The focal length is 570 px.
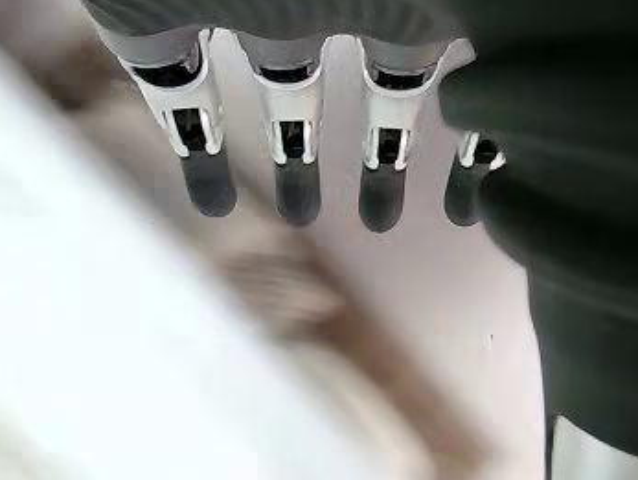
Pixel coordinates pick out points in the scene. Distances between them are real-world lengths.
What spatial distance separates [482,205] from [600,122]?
1.9 centimetres

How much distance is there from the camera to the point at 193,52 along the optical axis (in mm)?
134

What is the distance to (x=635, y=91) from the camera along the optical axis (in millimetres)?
51

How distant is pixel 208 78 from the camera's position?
0.482 feet

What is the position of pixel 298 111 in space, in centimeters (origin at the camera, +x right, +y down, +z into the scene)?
(-0.7, -3.9, 18.9)

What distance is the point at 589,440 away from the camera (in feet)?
0.212

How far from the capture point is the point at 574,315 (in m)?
0.063

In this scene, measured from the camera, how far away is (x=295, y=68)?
0.168 meters

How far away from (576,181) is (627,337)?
1.7 cm

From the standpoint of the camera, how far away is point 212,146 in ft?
0.538

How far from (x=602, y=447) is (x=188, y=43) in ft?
0.346

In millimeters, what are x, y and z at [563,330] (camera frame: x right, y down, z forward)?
(28, 10, 65)

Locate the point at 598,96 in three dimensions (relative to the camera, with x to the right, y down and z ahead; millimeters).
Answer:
(25, -12, 54)

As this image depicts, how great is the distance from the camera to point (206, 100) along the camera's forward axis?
15.3 cm

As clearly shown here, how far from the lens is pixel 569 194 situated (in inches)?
2.43
